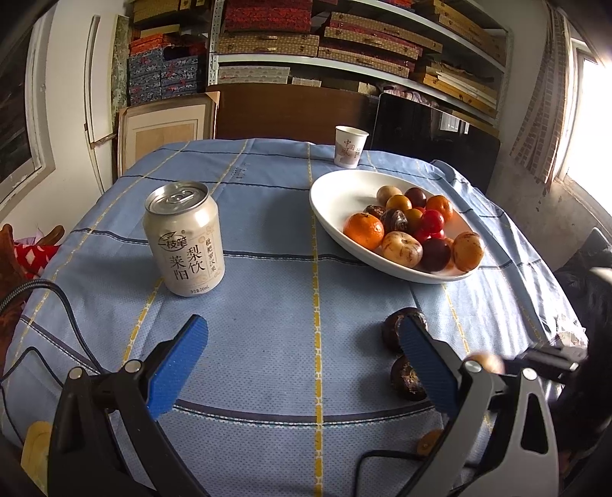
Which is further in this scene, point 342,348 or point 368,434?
point 342,348

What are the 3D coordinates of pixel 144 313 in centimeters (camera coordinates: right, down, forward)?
(-14.6, 5.6, 17.5)

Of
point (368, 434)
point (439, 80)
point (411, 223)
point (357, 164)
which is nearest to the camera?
point (368, 434)

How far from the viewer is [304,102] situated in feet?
3.549

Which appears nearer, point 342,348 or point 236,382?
point 236,382

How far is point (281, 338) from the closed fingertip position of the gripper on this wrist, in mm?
65

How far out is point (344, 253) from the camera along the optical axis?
0.880 ft

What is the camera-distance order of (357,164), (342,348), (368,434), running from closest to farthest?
(368,434)
(342,348)
(357,164)

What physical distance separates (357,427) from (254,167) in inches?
17.37

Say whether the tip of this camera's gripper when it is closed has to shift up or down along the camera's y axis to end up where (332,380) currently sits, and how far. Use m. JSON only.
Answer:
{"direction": "down", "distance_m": 0.063}

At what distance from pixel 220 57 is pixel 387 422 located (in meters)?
1.482

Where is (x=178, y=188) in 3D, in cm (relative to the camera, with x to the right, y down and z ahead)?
(-10.4, -5.3, 17.2)

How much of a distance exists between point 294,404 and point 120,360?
0.147m

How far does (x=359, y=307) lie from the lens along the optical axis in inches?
8.43

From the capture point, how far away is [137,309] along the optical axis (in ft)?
0.578

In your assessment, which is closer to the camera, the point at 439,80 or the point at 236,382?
the point at 236,382

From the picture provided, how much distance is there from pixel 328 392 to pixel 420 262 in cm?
17.3

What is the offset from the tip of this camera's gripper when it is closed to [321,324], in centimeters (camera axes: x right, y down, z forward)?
(1.6, 2.8, 6.6)

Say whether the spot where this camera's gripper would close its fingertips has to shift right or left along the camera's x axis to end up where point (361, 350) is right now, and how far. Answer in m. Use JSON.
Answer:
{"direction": "right", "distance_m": 0.050}

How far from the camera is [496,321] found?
0.688ft

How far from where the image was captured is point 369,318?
205 mm

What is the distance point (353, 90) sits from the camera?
1.096m

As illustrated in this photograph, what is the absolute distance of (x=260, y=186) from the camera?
0.373 metres

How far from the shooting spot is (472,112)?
1054 millimetres

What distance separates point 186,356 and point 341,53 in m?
1.402

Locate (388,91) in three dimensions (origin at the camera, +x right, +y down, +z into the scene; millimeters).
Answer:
(508, -958, 1093)

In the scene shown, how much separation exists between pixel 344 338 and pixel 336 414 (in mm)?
67
